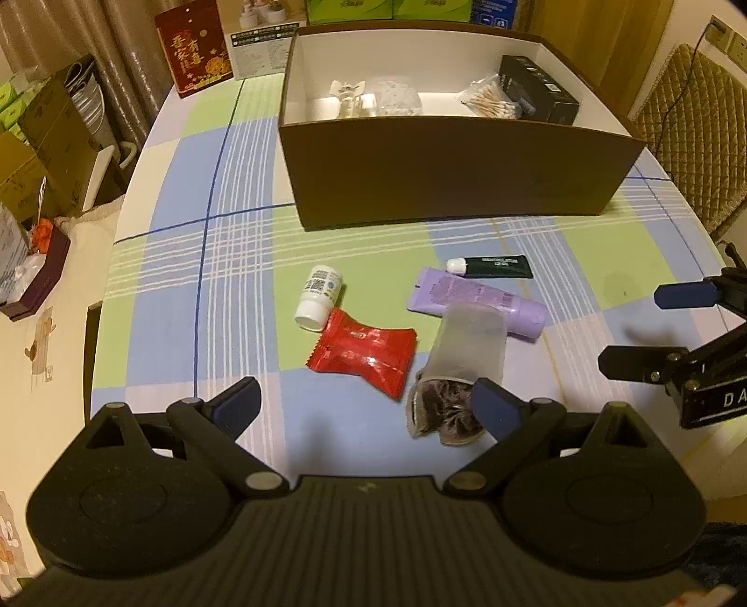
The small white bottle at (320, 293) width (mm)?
27mm
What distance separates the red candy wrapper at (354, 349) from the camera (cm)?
24.1cm
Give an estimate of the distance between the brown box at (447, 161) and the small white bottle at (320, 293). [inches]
5.7in
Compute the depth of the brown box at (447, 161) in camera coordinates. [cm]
25.9cm
